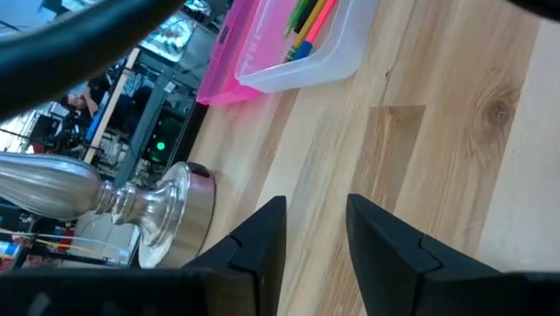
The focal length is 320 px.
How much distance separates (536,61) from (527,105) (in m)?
0.021

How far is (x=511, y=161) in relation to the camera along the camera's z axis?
0.125 meters

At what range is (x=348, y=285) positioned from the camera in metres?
0.168

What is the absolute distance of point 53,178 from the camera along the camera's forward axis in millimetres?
291

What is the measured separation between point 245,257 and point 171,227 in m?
0.281

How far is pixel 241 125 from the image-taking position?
13.89 inches

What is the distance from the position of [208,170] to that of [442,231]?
281 millimetres

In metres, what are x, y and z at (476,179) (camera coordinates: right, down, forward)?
(0.086, 0.009, 0.134)

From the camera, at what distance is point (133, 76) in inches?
105.89

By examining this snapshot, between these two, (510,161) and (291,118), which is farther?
(291,118)

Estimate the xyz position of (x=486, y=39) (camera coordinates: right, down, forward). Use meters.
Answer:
(0.103, -0.059, 0.152)

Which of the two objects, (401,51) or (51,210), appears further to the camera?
(51,210)

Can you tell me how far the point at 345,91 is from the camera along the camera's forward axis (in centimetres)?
22.7

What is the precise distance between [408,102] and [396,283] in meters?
0.135

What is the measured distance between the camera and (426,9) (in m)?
0.192

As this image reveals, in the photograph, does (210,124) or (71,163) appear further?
(210,124)

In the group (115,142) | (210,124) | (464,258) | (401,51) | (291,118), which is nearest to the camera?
(464,258)

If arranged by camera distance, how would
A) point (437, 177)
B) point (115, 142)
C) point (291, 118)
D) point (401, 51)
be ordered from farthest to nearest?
1. point (115, 142)
2. point (291, 118)
3. point (401, 51)
4. point (437, 177)

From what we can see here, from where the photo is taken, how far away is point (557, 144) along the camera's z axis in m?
0.115

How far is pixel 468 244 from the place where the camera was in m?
0.128

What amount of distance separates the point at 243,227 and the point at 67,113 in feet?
10.953

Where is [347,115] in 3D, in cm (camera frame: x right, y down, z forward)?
(4.7, -2.9, 21.6)

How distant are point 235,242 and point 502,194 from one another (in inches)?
4.47
